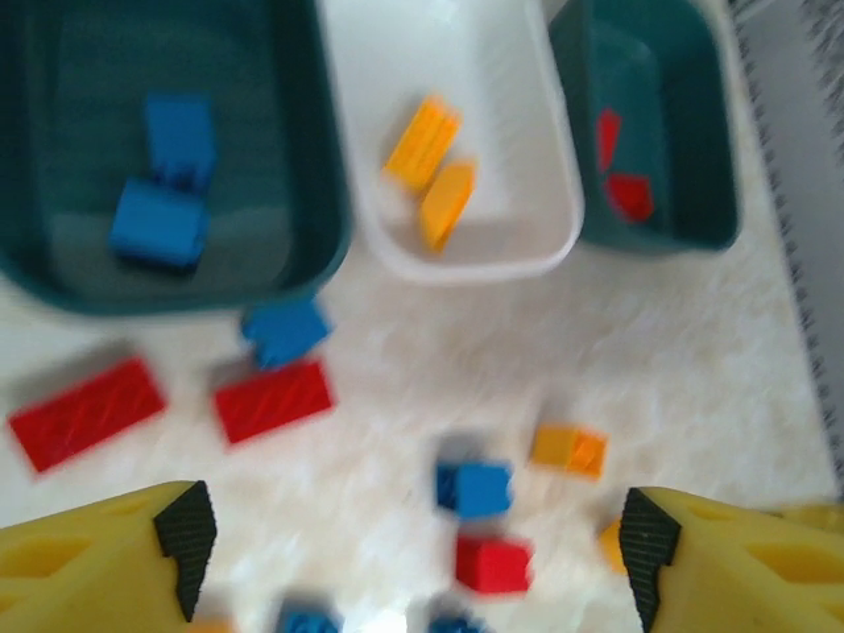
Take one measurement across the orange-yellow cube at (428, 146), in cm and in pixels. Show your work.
True span ~ 3.3 cm
Edges: (404, 132), (445, 156)
Apparent span = sqrt((445 - 404)**2 + (156 - 132)**2) = 48 px
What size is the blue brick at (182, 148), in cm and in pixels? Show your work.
True span ~ 5.0 cm
Edges: (177, 95), (186, 190)
Apparent span = sqrt((186 - 177)**2 + (190 - 95)**2) = 95 px
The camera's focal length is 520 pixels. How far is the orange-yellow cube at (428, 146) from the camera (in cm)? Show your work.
Distance = focal length * true span / apparent span = 520 * 3.3 / 48 = 35.8 cm
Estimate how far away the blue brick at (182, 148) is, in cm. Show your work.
Distance = focal length * true span / apparent span = 520 * 5.0 / 95 = 27.4 cm
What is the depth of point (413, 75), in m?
0.39
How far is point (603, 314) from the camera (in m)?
0.43
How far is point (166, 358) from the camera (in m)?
0.29
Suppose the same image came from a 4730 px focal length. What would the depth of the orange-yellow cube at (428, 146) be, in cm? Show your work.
Distance = focal length * true span / apparent span = 4730 * 3.3 / 48 = 325.2 cm
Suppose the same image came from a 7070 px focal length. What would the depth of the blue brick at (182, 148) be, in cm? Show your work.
Distance = focal length * true span / apparent span = 7070 * 5.0 / 95 = 372.1 cm
